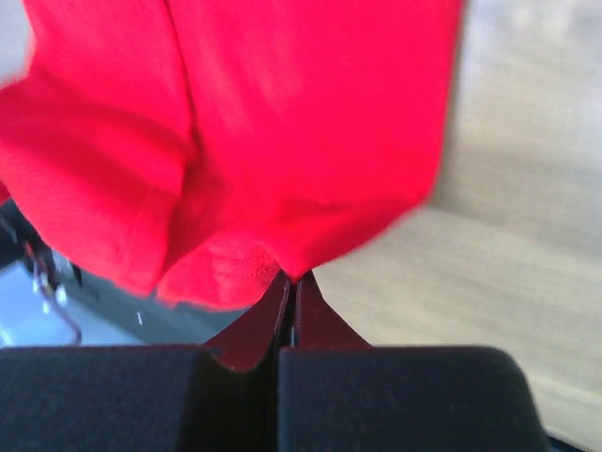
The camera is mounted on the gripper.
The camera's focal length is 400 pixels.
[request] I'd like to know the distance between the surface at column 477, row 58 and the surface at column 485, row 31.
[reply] 0.9 centimeters
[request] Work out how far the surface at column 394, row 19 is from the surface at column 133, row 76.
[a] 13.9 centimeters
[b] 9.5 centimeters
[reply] a
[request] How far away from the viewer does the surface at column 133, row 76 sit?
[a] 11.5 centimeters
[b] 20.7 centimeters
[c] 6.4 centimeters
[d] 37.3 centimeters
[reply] b
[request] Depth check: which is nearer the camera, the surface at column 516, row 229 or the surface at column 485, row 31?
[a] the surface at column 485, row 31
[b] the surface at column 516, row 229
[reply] a
